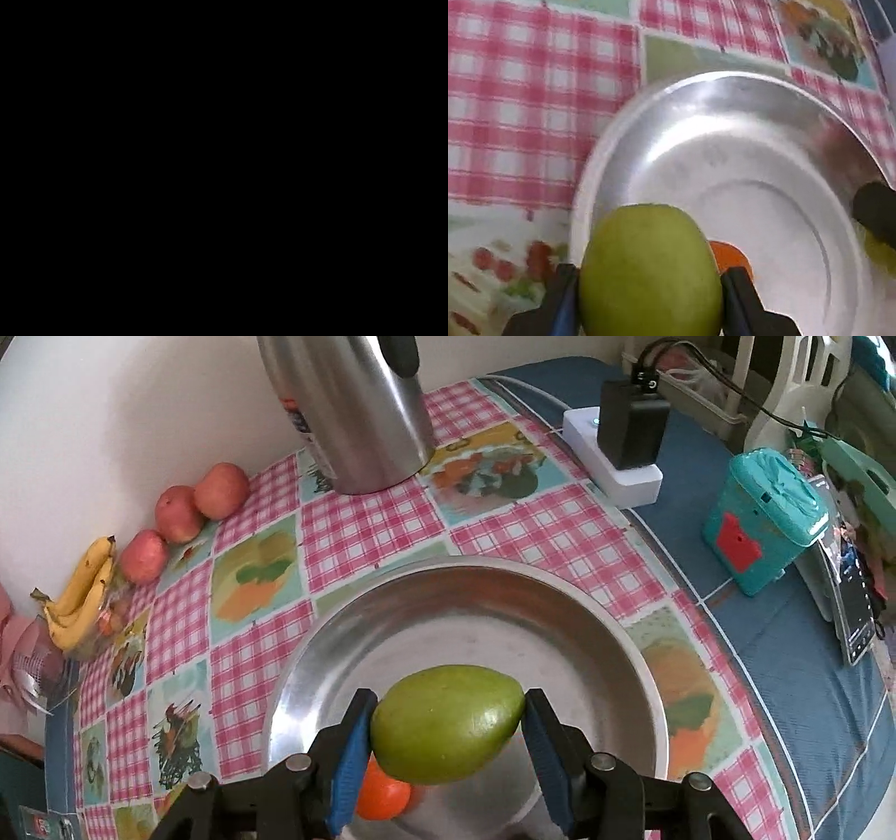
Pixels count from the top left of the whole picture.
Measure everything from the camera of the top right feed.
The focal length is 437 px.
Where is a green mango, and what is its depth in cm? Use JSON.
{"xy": [649, 294], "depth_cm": 9.7}
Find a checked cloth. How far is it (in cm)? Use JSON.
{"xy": [510, 60], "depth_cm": 22.3}
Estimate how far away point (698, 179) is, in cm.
24.3
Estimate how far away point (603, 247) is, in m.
0.11
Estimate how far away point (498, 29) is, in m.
0.23
